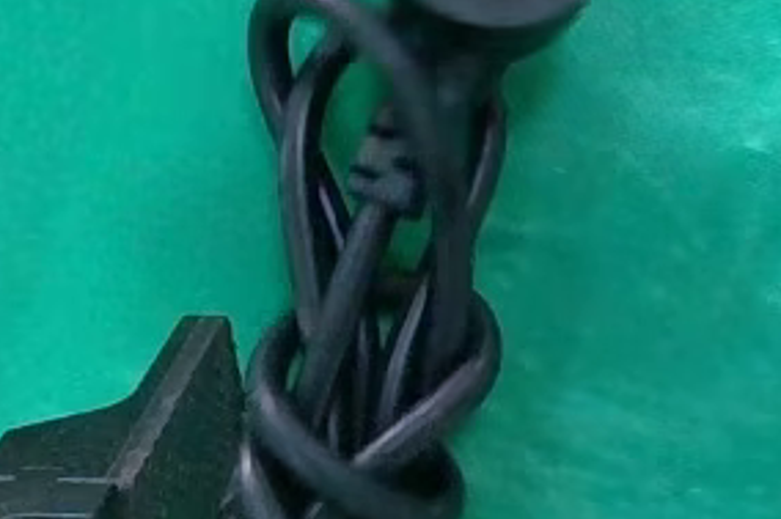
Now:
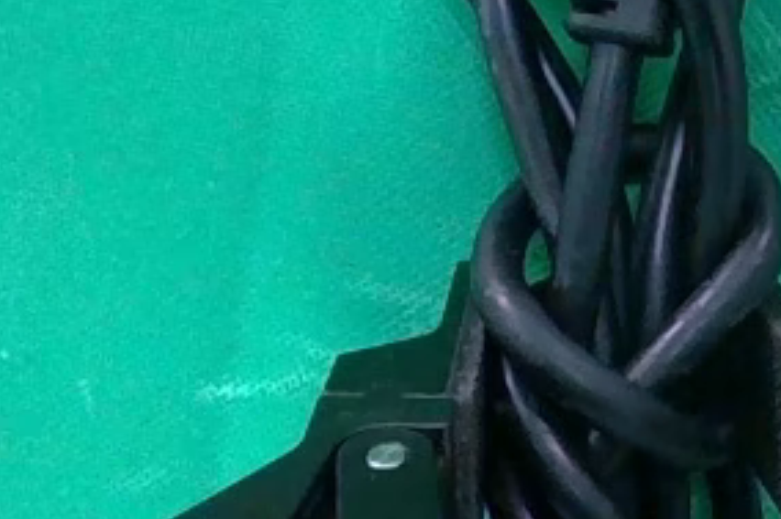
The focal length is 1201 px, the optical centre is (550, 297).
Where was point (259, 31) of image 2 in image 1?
[48, 153]
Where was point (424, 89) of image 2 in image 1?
[187, 214]
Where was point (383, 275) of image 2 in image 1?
[135, 365]
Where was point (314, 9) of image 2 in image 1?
[99, 140]
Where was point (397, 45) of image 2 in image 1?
[167, 176]
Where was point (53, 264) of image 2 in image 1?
out of view
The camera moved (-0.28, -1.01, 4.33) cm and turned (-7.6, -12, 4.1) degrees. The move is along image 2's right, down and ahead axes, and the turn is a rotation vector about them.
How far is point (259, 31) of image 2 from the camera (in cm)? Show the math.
Same point in image 1: (48, 153)
Lens distortion: small
Corrected for the turn = (48, 153) rotated by (7.6, 12, -4.1) degrees = (302, 28)
Shift in x = 302 - 259 = 43 px
Pixels from centre = 302 - 550 = -248 px
Depth = (focal length * move right - pixels from centre * move ahead) / shift = (1201 * (-0.28) - (-248) * 4.33) / 43 = (-336.28 - (-1073.84)) / 43 = 737.56 / 43 = 17.2 cm
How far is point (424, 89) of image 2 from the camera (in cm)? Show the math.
Same point in image 1: (187, 214)
Lens distortion: small
Corrected for the turn = (187, 214) rotated by (7.6, 12, -4.1) degrees = (435, 75)
Shift in y = 75 - 89 = -14 px
Pixels from centre = 75 - 297 = -222 px
Depth = (focal length * move down - pixels from centre * move ahead) / shift = (1201 * (-1.01) - (-222) * 4.33) / (-14) = (-1213.01 - (-961.26)) / (-14) = -251.75 / (-14) = 18.0 cm
